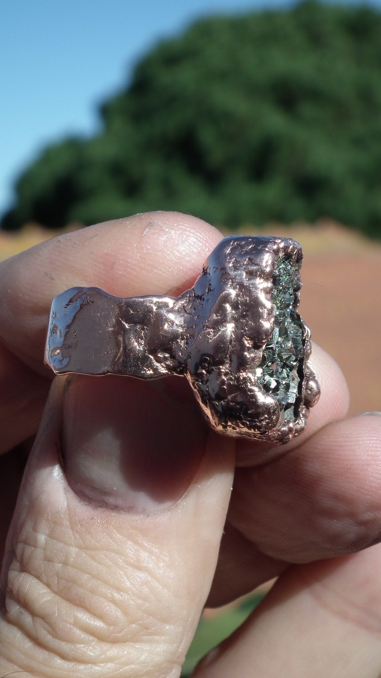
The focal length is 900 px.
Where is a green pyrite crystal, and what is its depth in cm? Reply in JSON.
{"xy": [285, 344], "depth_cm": 10.3}
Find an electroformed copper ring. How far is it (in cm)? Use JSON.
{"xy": [206, 338], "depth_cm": 9.6}
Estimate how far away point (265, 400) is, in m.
0.10
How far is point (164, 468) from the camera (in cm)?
10.4
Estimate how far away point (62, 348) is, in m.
0.10
